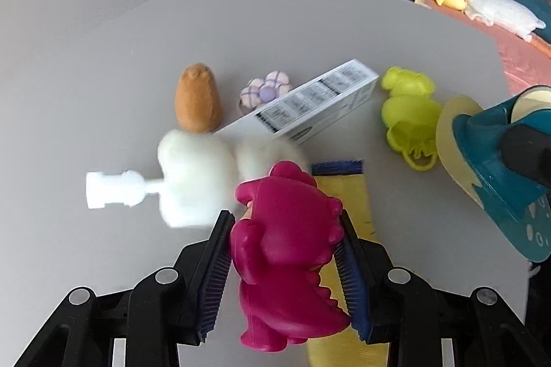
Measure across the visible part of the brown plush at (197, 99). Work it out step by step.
Actual size ≈ 3.0 cm
Edge pixels: (174, 105), (219, 94)
Size in pixels = sqrt((219 - 174)^2 + (105 - 94)^2) = 46 px
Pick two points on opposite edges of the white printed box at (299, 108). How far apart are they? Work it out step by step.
Actual size ≈ 3.3 cm
Edge pixels: (290, 91), (313, 134)
Size in pixels = sqrt((313 - 290)^2 + (134 - 91)^2) = 49 px
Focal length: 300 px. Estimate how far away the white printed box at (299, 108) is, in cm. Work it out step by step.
Depth = focal length * actual size / size in pixels = 300 * 3.3 / 49 = 20.2 cm
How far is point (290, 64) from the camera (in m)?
0.26
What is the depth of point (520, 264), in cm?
15.2
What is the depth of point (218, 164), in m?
0.13
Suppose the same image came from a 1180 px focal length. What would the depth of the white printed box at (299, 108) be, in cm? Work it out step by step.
Depth = focal length * actual size / size in pixels = 1180 * 3.3 / 49 = 79.5 cm
